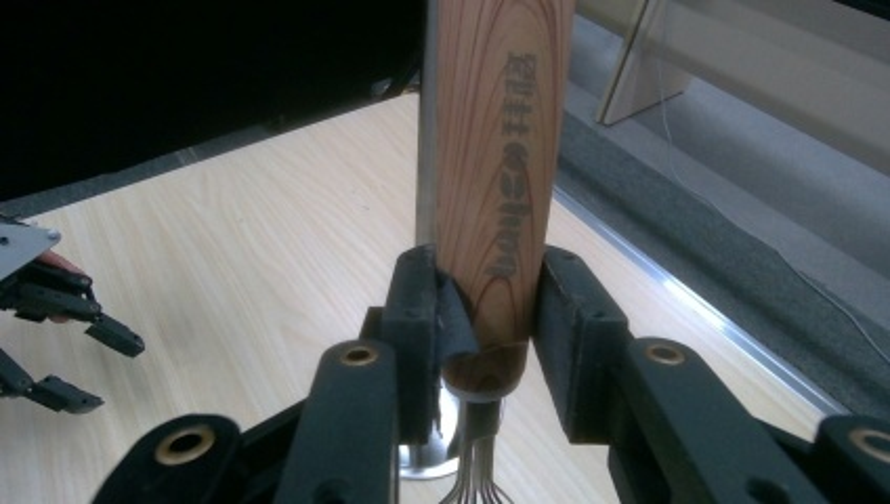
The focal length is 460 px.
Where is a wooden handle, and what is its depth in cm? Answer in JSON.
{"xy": [502, 53], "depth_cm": 7.6}
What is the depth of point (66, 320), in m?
0.351
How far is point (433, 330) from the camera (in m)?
0.077
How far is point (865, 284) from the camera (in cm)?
130.5
